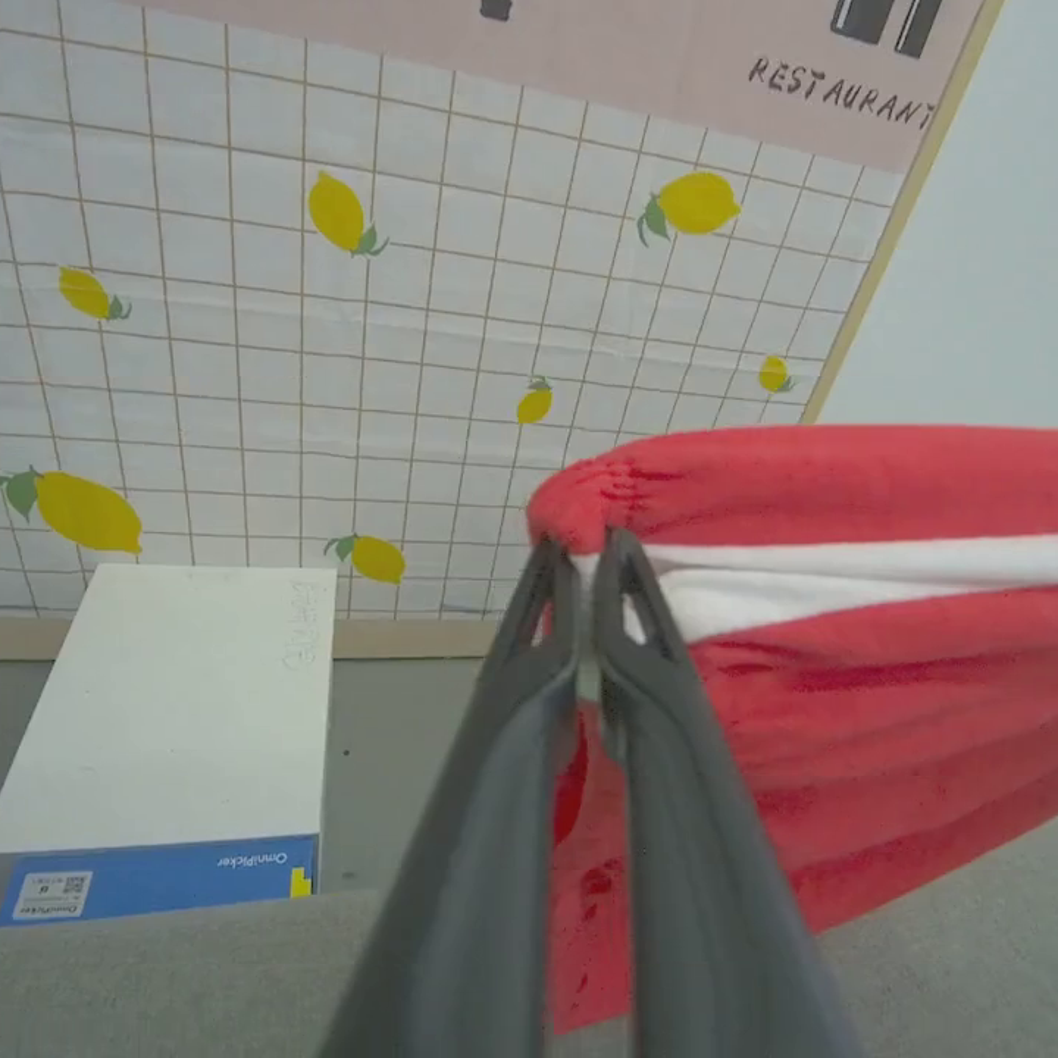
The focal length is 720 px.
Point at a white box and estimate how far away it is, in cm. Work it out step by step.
Position in the image: (166, 722)
Edge pixels: (20, 743), (325, 751)
Apparent size = sqrt((325 - 20)^2 + (751 - 743)^2) = 305 px
True size: about 22.3 cm
Depth = focal length * true size / apparent size = 720 * 22.3 / 305 = 52.6 cm
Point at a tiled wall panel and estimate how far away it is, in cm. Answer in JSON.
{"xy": [212, 366], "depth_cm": 58.4}
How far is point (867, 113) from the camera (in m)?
0.578
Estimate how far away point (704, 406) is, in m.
0.711
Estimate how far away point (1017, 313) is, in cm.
75.6
